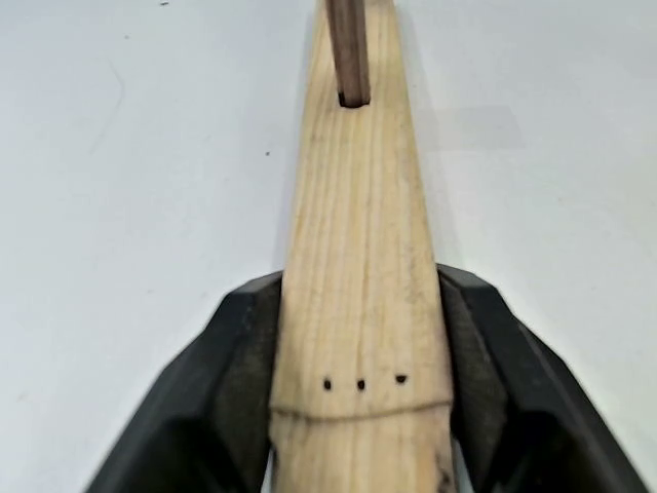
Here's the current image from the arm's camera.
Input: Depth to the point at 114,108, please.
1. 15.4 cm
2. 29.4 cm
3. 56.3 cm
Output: 1.
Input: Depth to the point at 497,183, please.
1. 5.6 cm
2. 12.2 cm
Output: 2.
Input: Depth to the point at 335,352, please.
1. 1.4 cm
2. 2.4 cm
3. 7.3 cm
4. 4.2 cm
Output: 3.
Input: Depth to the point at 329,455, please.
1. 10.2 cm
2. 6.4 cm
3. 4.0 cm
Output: 2.
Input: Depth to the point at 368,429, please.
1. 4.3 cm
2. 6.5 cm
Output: 2.
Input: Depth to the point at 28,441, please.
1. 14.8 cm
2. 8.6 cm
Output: 2.
